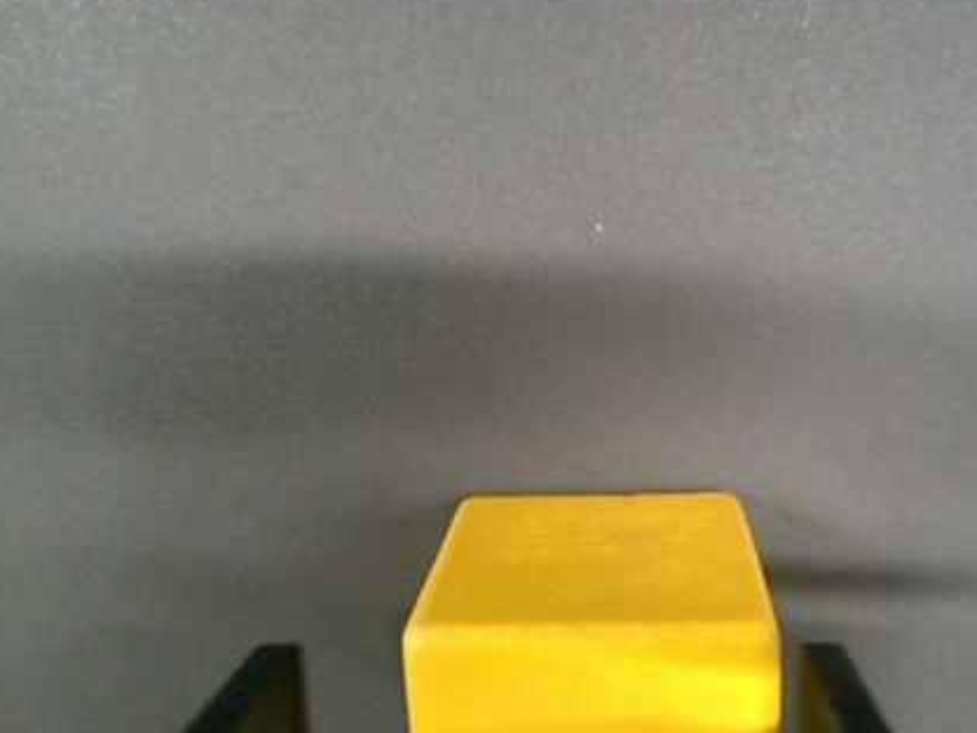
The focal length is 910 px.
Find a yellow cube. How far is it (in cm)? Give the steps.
Pixel: (593, 633)
Edges: (408, 707), (779, 707)
Size in the image = 779 - 408 = 371 px
True size ≈ 4.7 cm
Distance = focal length * true size / size in the image = 910 * 4.7 / 371 = 11.5 cm
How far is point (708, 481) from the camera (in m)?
0.16
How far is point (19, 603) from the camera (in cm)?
16.2
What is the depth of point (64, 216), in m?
0.15
